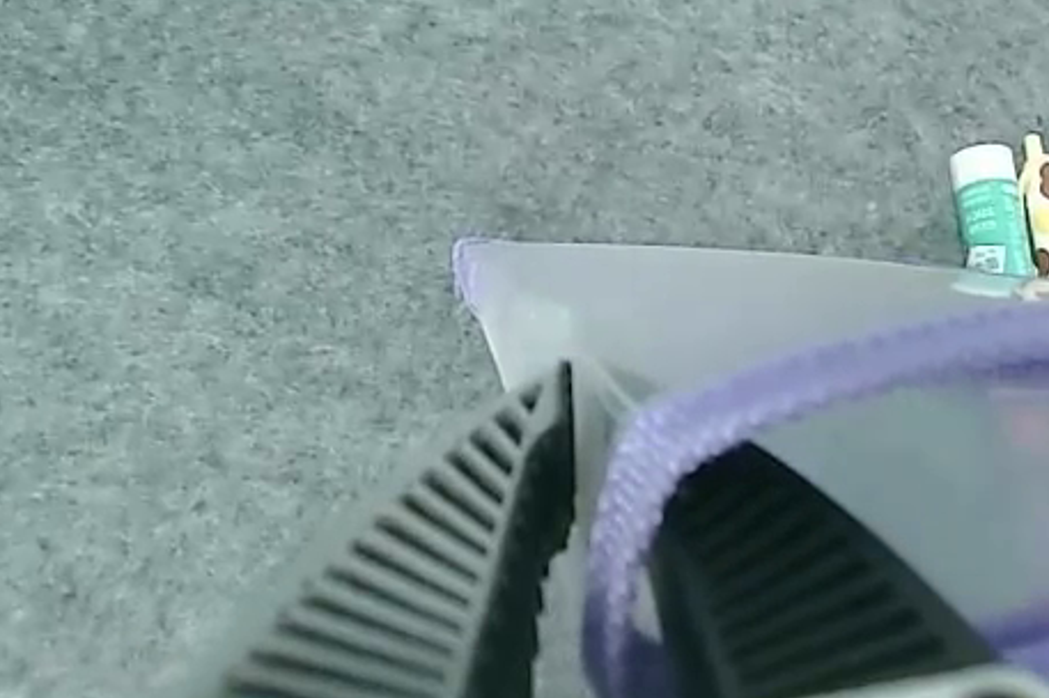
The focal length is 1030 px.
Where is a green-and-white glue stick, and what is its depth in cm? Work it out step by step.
Position in the image: (981, 171)
Endpoints: (958, 219), (1023, 207)
Apparent size = √((1023 − 958)² + (219 − 207)²) = 66 px
True size ≈ 2.0 cm
Distance from the camera = focal length × true size ÷ apparent size = 1030 × 2.0 ÷ 66 = 31.2 cm
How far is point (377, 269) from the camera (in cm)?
30.0
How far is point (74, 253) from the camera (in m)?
0.287
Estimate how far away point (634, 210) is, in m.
0.322
